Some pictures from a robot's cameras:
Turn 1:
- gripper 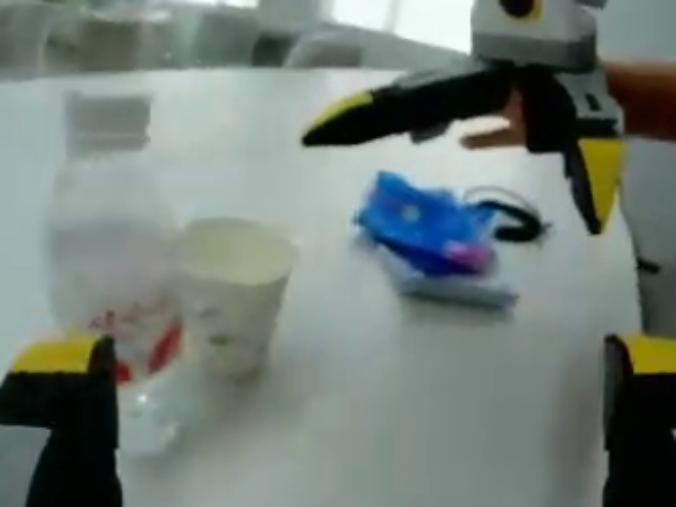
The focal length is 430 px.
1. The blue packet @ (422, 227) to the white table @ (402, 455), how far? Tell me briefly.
About 24.2 centimeters.
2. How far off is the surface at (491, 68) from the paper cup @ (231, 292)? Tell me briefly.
roughly 19.7 centimeters
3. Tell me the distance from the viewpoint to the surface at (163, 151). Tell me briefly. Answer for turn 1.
About 55.1 centimeters.
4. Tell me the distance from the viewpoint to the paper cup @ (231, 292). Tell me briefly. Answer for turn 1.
Roughly 21.0 centimeters from the viewpoint.
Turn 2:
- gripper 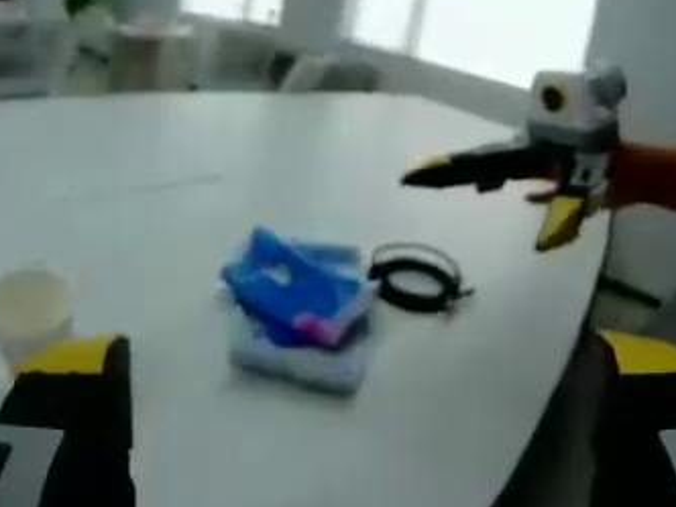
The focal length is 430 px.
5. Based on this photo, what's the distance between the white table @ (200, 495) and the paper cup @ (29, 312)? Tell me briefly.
About 15.5 centimeters apart.
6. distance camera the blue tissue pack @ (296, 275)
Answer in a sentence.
The blue tissue pack @ (296, 275) sits about 40.9 centimeters away.
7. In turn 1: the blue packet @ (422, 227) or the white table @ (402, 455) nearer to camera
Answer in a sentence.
The closer one is the white table.
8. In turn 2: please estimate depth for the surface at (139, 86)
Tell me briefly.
Estimated at 306.7 centimeters.
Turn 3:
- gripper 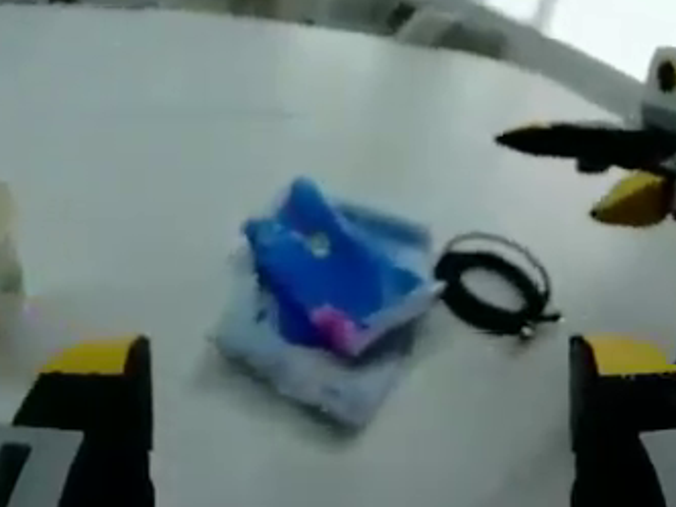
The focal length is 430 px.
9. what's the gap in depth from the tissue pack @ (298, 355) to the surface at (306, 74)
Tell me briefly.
48.0 centimeters farther.
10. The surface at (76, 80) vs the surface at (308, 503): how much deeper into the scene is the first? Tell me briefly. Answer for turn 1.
63.8 centimeters, approximately.
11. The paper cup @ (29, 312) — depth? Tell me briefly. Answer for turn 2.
22.5 centimeters.
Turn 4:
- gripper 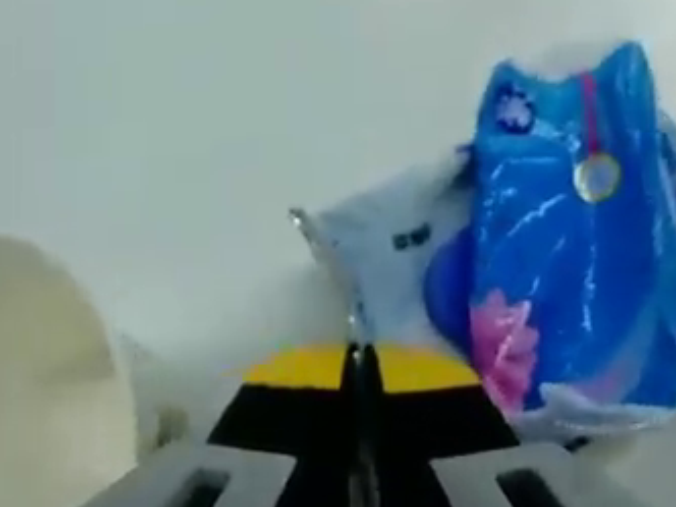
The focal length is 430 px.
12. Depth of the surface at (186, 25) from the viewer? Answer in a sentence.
The depth is 20.0 centimeters.
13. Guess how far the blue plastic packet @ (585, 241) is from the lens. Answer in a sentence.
The depth is 13.9 centimeters.
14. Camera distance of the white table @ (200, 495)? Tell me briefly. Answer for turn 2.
23.5 centimeters or so.
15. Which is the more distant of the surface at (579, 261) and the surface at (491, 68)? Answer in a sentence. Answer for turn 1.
The surface at (579, 261) lies farther out.
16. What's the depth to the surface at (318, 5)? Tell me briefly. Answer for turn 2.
Approximately 286.5 centimeters.
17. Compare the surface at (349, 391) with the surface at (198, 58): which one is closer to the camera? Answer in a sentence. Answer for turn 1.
That's the surface at (349, 391).
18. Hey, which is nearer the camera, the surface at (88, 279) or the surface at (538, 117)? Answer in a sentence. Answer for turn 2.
Pretty sure it's the surface at (538, 117).
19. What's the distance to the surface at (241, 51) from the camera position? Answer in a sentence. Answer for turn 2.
I'd estimate 242.3 centimeters.
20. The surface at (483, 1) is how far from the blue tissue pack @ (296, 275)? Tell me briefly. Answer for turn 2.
approx 249.0 centimeters
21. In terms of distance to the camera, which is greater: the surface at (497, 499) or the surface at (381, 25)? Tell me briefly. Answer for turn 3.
Farther: the surface at (381, 25)
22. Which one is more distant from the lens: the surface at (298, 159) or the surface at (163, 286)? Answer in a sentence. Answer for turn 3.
My answer is the surface at (298, 159).
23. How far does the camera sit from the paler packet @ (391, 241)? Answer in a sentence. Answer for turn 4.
The depth is 15.7 centimeters.
